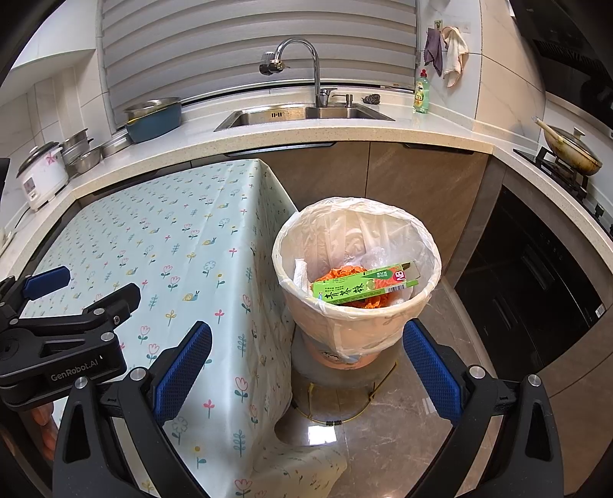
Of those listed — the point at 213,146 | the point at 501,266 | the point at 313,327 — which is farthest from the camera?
the point at 501,266

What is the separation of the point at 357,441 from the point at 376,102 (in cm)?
143.0

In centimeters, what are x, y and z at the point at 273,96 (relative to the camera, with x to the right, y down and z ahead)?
(-15.9, -74.6, 91.3)

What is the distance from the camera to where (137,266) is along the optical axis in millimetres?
295

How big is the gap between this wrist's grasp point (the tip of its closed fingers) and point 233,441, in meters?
0.13

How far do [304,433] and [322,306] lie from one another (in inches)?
28.93

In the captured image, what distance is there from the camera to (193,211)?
391 millimetres

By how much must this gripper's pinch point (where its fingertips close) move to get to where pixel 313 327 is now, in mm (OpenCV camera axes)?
(6, 63, 200)

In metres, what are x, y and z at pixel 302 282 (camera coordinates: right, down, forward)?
(-0.010, 0.041, 0.392)

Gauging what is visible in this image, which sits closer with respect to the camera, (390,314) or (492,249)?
(390,314)

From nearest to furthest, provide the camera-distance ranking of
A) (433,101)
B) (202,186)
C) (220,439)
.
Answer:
(220,439) → (202,186) → (433,101)

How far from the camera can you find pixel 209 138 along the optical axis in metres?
0.55

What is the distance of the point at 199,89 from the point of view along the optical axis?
857mm

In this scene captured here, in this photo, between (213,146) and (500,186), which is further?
(500,186)

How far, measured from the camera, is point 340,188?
69.4 centimetres

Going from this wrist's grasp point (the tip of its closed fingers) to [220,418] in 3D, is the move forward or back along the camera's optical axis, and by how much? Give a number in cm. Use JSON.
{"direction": "forward", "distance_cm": 2.8}

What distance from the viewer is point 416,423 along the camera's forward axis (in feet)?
2.21

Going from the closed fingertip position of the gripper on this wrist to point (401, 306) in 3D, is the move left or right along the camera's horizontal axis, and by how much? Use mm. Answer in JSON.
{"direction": "right", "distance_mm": 106}

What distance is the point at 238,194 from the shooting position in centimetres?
41.8

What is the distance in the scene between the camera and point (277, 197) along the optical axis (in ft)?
2.15

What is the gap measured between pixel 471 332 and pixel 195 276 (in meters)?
1.14

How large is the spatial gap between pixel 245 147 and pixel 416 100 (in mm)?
842

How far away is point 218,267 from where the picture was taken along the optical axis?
0.28 metres

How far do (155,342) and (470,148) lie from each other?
3.073 ft

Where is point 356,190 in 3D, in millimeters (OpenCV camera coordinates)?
(149, -205, 706)

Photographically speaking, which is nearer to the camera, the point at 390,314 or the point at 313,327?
the point at 390,314

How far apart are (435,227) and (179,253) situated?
2.928 ft
